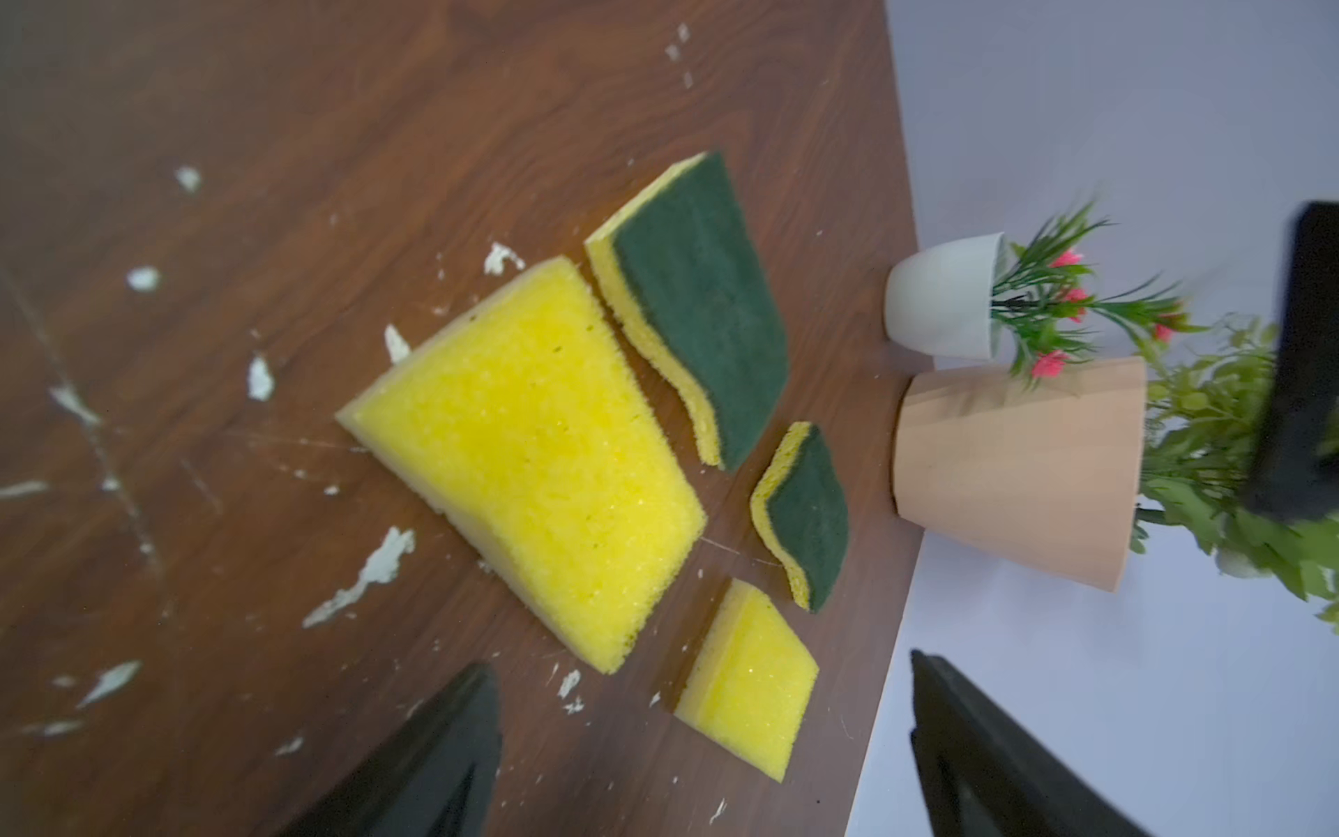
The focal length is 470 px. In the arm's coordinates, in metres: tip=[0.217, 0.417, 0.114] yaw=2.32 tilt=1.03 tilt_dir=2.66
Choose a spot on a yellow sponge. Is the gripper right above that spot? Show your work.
Yellow sponge: at (529, 450)
Going straight down, the gripper lands at: (449, 569)
Gap right in the image ≈ 0.020 m
Gap up in the image ≈ 0.032 m
Image right, in the arm's axes = (cos(yaw), sin(yaw)) = (cos(2.32), sin(2.32)) = (-0.681, 0.732)
Image up, in the arm's axes = (-sin(yaw), cos(yaw)) = (-0.732, -0.681)
Move = gap right × image right + gap up × image up = 0.020 × (-0.681, 0.732) + 0.032 × (-0.732, -0.681) = (-0.037, -0.007) m
Goal = tip + move = (0.217, 0.417) + (-0.037, -0.007) = (0.180, 0.410) m
Distance to move = √((-0.037)² + (-0.007)²) = 0.038 m
Lined up (within 0.02 m)? 0.038 ≥ 0.02, so no
